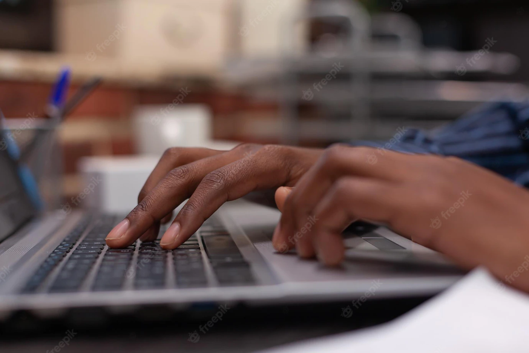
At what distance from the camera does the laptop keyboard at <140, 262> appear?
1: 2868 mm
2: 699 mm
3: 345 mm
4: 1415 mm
3: 345 mm
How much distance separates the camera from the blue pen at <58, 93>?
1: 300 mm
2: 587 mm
2: 587 mm
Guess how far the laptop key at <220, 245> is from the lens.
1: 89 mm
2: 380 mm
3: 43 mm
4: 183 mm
2: 380 mm
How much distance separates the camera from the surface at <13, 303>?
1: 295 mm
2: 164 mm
1: 295 mm
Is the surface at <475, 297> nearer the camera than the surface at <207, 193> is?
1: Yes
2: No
1: Yes
